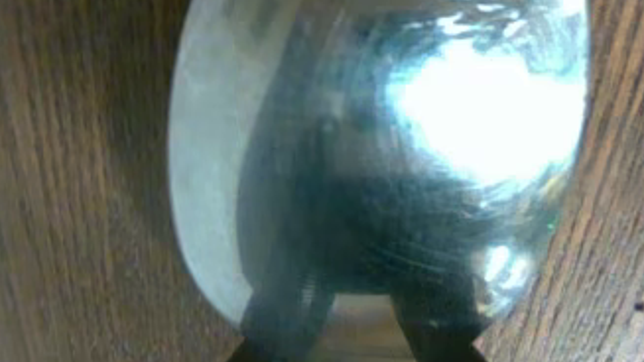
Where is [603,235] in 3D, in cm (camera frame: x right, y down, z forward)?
(3.6, 0.7, 8.1)

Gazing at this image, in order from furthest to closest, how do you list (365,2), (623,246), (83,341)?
(83,341) > (623,246) > (365,2)

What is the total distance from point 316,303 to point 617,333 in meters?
0.045

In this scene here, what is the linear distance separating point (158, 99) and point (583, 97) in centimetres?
5.1

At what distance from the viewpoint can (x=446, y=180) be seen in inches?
2.71

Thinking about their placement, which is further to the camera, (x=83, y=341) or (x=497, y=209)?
(x=83, y=341)

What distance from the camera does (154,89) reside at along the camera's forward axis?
8.0 centimetres

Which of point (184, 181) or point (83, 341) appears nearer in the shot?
point (184, 181)

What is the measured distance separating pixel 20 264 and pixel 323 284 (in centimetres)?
5.4

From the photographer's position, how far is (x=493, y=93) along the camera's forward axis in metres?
0.065

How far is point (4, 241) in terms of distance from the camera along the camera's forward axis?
0.100 meters

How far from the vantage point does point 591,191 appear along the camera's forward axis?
7.8cm

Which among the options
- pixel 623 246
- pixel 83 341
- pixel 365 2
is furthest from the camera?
pixel 83 341

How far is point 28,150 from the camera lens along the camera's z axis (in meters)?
0.089

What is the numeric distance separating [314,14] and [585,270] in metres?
0.051

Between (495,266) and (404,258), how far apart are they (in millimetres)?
11

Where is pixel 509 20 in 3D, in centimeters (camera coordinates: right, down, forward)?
(1.9, -1.6, 6.2)

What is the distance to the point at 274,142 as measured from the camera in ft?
0.227

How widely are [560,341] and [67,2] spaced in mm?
80

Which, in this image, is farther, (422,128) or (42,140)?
(42,140)

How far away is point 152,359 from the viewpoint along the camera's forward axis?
0.359ft

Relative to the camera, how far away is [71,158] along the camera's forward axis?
8.9 centimetres

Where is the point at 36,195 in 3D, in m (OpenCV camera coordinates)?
(-0.041, 0.002, 0.094)
